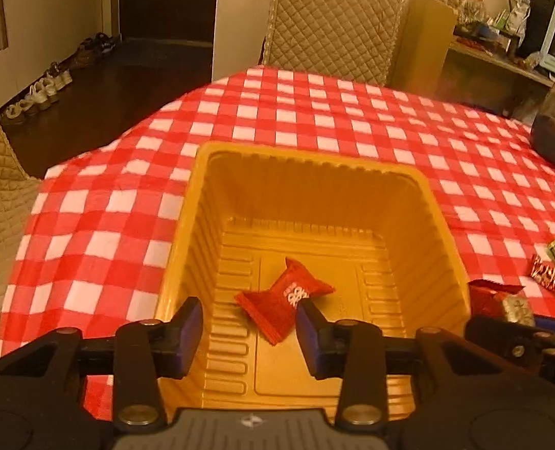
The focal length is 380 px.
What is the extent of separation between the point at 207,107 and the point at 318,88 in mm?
213

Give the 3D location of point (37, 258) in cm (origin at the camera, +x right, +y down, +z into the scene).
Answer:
(-22.7, 3.4, 31.0)

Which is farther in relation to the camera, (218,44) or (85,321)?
(218,44)

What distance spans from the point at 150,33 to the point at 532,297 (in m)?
3.285

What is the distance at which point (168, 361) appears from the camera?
0.295 feet

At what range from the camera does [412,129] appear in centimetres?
55.9

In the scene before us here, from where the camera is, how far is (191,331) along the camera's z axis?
0.107m

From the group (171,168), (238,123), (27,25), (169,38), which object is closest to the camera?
(171,168)

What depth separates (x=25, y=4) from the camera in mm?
1557

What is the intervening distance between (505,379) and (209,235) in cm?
25.3

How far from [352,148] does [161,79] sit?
2.181 metres

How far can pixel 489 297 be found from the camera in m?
0.170

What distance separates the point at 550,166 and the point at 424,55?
2.295 feet

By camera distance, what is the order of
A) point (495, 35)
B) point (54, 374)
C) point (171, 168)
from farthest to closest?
point (495, 35), point (171, 168), point (54, 374)

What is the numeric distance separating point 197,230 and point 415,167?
0.336m

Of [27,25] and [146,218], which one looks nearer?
[146,218]

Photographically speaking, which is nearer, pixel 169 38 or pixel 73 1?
pixel 73 1

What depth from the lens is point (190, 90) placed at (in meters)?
2.225

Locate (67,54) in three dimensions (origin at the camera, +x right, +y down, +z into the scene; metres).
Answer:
(-1.470, -1.207, 2.196)

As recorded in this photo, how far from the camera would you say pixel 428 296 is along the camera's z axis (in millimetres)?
284

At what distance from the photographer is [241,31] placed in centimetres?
133.6

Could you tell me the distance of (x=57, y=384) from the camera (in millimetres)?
64

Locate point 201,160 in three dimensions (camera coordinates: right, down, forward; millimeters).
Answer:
(-64, -54, 311)
